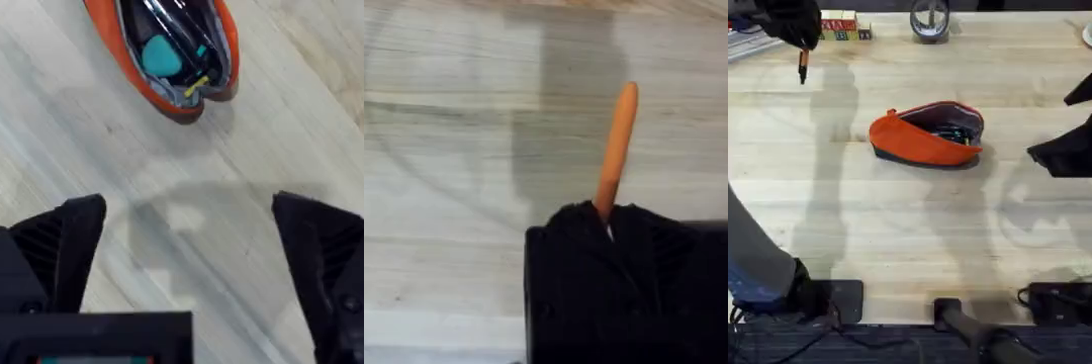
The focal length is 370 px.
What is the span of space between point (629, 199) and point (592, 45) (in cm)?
15.2

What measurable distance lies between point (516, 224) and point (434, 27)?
7.81 inches

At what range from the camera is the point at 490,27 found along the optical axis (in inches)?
12.37

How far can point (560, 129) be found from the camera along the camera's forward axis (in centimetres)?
34.8

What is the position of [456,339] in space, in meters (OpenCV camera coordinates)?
(-0.102, 0.180, 0.414)

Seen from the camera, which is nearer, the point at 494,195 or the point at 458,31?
the point at 458,31

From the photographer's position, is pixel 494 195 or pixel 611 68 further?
pixel 494 195

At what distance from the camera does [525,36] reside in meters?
0.319

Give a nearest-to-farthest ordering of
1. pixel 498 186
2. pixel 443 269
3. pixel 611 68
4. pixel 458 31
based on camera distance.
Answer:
pixel 458 31 → pixel 611 68 → pixel 498 186 → pixel 443 269

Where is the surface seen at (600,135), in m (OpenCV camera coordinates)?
(0.051, -0.043, 0.353)

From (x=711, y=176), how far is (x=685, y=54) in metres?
0.121

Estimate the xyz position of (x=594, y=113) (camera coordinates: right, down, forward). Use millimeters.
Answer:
(45, -63, 346)

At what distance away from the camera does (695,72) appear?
34.2 centimetres

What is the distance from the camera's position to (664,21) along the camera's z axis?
0.325m

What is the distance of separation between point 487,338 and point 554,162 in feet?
0.720

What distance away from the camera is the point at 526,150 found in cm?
35.2

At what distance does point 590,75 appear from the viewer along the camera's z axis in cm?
33.4

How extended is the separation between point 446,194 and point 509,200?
62mm

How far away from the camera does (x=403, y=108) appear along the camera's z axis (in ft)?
1.080

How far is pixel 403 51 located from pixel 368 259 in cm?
21.4

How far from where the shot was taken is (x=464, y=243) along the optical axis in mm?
377

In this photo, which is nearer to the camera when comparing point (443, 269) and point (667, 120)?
point (667, 120)

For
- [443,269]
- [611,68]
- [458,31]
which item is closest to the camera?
[458,31]
